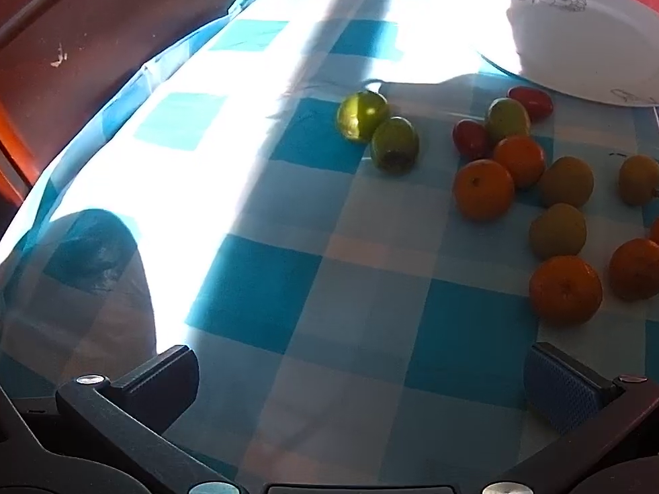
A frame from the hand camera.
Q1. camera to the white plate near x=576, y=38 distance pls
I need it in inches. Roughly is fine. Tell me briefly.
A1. The white plate near x=576, y=38 sits 14 inches from the camera.

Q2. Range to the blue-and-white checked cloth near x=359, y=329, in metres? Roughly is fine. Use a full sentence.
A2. In this image, the depth of the blue-and-white checked cloth near x=359, y=329 is roughly 0.23 metres.

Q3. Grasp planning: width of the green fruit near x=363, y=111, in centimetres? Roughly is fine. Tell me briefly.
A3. For the green fruit near x=363, y=111, the width is 3 centimetres.

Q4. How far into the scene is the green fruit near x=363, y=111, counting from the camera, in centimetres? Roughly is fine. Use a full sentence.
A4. Measured from the camera, the green fruit near x=363, y=111 is 29 centimetres away.

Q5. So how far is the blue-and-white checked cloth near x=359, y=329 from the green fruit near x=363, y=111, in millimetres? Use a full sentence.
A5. The distance from the blue-and-white checked cloth near x=359, y=329 to the green fruit near x=363, y=111 is 128 millimetres.

